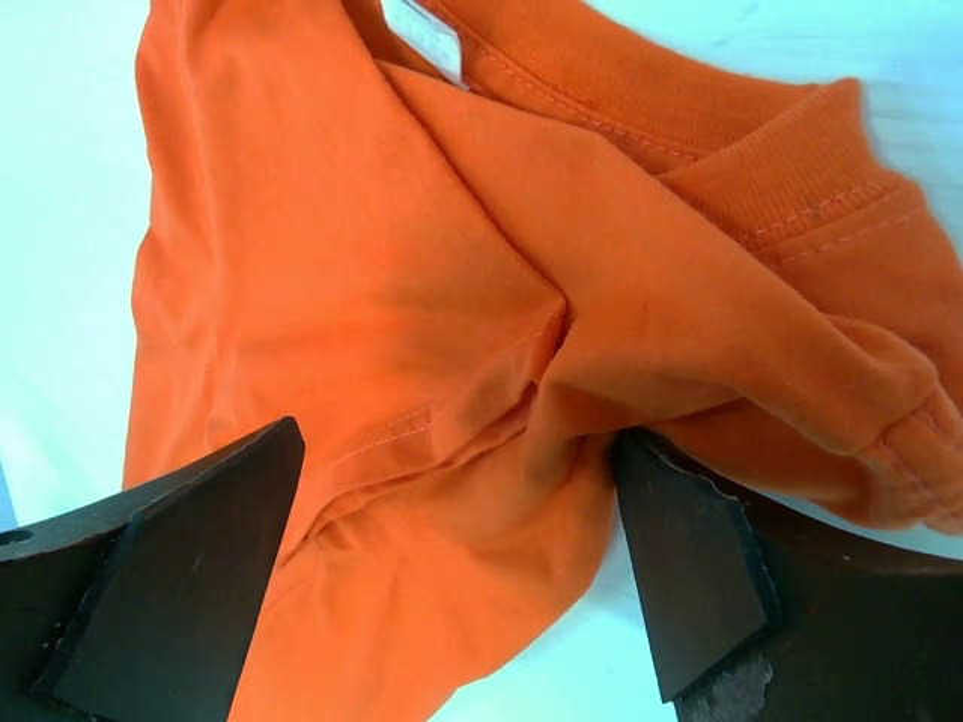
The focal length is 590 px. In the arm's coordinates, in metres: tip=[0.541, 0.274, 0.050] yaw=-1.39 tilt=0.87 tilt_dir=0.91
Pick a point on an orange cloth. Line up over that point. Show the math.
Orange cloth: at (593, 244)
Spot straight below the gripper: (468, 430)
Error right in the image ≈ 0.030 m
Error up in the image ≈ 0.048 m
Image right, in the arm's axes = (cos(yaw), sin(yaw)) = (cos(-1.39), sin(-1.39)) = (0.180, -0.984)
Image up, in the arm's axes = (-sin(yaw), cos(yaw)) = (0.984, 0.180)
Move = error right * image right + error up * image up = 0.030 * (0.180, -0.984) + 0.048 * (0.984, 0.180) = (0.053, -0.021) m
Goal = tip + move = (0.541, 0.274) + (0.053, -0.021) = (0.594, 0.253) m
Length of the move = sqrt(0.053^2 + (-0.021)^2) = 0.057 m
Lined up before moving (within 0.02 m)? 0.057 >= 0.02, so no
